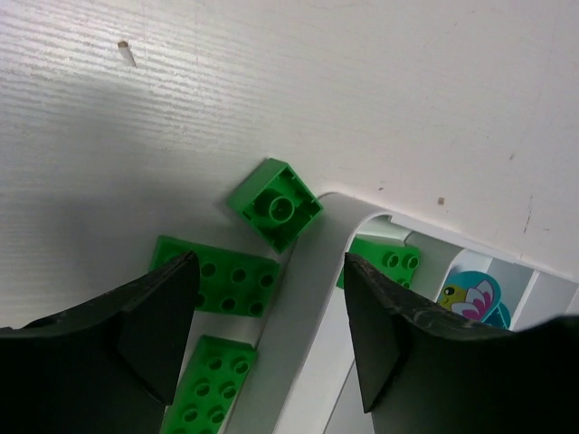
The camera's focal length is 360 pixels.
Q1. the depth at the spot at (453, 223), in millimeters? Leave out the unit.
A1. 253

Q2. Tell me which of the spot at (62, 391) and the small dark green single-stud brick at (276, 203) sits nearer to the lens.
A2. spot at (62, 391)

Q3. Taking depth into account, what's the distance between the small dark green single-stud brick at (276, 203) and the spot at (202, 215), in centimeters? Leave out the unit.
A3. 3.6

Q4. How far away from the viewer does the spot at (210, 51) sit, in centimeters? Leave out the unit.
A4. 15.1

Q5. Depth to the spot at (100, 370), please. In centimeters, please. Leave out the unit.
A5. 7.1

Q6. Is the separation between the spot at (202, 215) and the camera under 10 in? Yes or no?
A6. Yes

